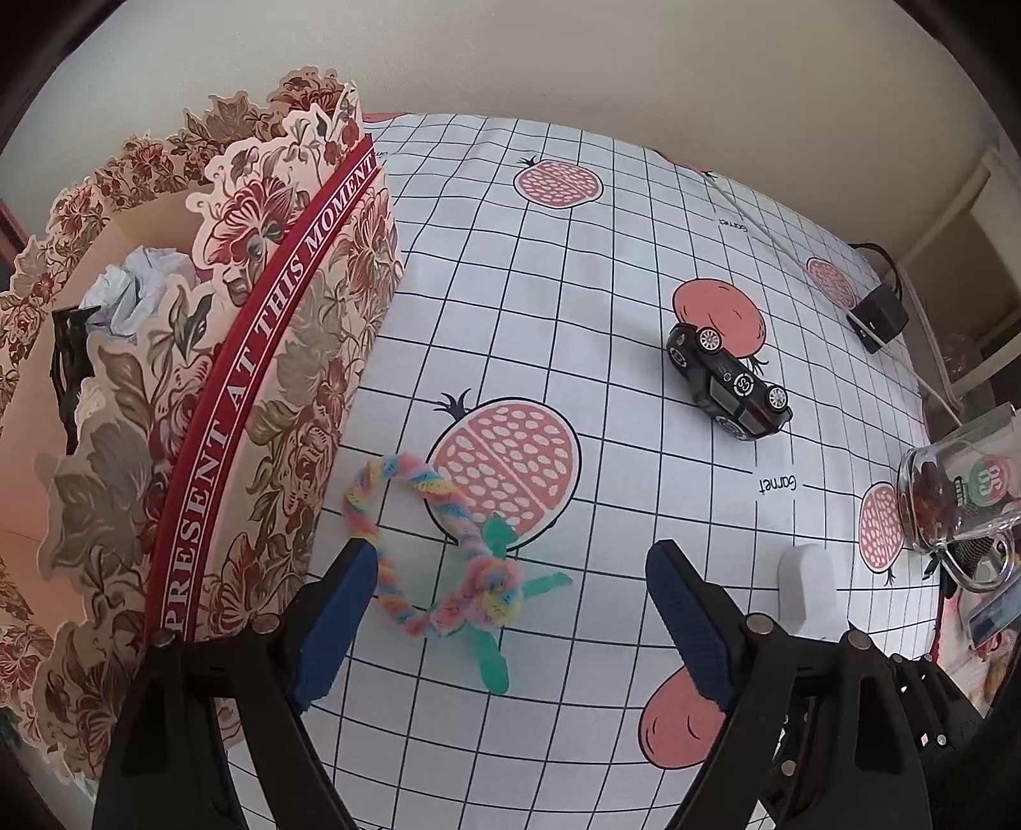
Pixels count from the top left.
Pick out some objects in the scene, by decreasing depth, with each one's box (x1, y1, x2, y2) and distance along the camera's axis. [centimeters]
black toy car: [666, 322, 793, 441]; 15.6 cm
white plastic object: [777, 544, 848, 642]; 14.9 cm
pastel pipe cleaner ring: [341, 453, 572, 693]; 11.0 cm

